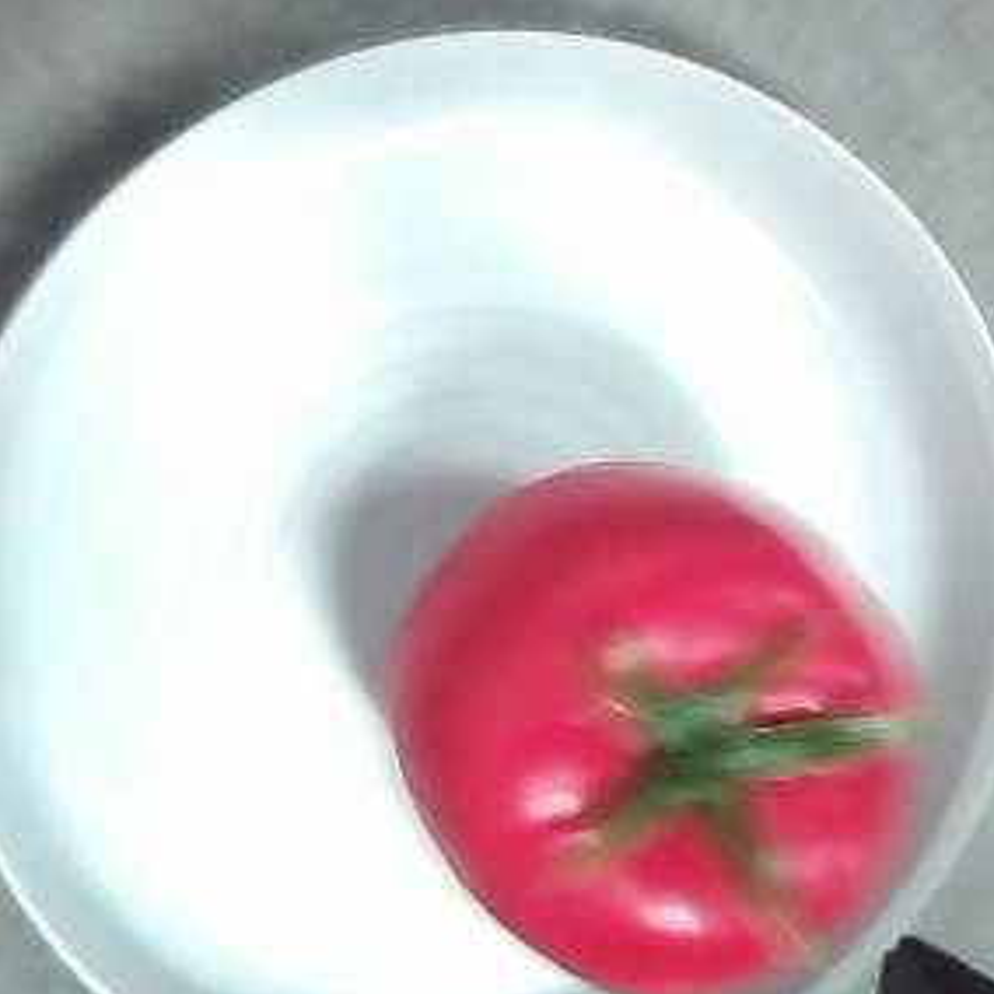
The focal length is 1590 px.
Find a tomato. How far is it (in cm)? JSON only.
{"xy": [649, 698], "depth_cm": 22.4}
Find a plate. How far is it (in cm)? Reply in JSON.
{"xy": [456, 267], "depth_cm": 27.1}
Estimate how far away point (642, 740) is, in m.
0.225
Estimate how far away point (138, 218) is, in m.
0.256
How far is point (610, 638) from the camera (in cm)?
22.4
